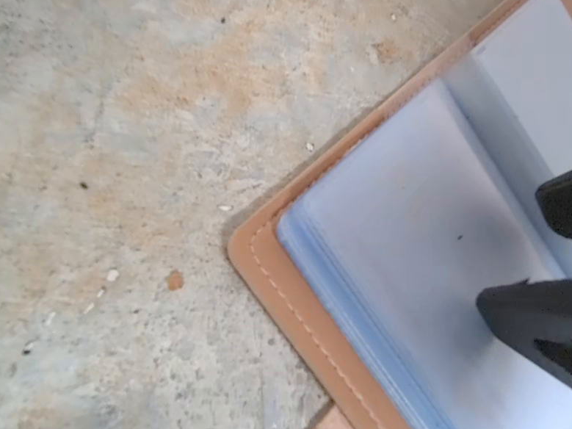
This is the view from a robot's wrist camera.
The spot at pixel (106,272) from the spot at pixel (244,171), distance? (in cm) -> roughly 3 centimetres
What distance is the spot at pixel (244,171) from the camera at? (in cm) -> About 11 centimetres.
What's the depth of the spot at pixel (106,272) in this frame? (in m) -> The spot at pixel (106,272) sits about 0.09 metres away.
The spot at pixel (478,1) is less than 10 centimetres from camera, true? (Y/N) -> N
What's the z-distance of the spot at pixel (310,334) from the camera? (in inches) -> It's roughly 4 inches from the lens.
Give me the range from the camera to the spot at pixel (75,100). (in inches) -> 4 inches.
